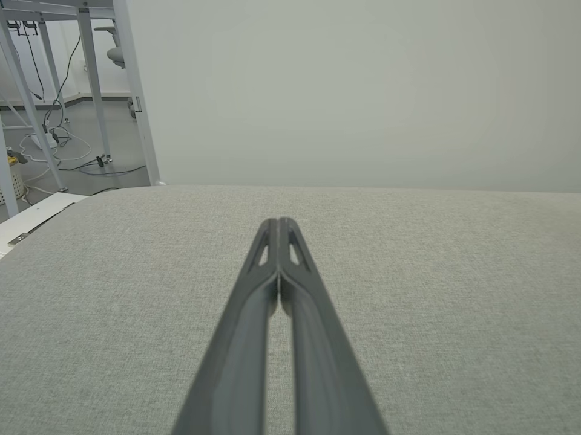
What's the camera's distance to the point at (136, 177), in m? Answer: 1.382 m
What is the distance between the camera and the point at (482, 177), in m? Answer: 0.704 m
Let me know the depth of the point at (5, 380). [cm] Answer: 20.0 cm
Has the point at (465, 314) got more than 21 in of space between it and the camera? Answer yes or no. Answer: no
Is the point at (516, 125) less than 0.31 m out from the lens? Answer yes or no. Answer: no
